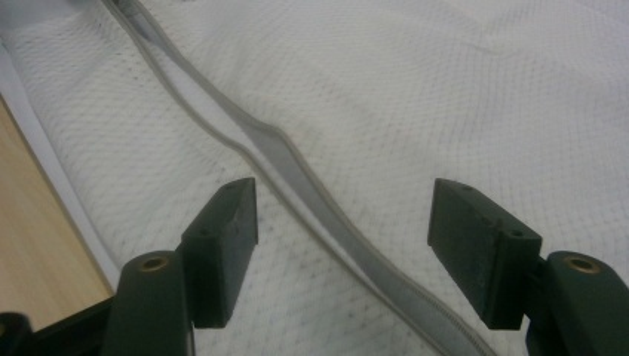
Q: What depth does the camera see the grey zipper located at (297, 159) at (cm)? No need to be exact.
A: around 17 centimetres
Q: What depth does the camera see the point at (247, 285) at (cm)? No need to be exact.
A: around 14 centimetres
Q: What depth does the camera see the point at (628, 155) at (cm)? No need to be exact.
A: around 20 centimetres
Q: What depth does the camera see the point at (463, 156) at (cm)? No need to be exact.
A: around 19 centimetres
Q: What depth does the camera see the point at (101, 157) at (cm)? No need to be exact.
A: around 18 centimetres
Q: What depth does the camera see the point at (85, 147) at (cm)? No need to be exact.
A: around 18 centimetres
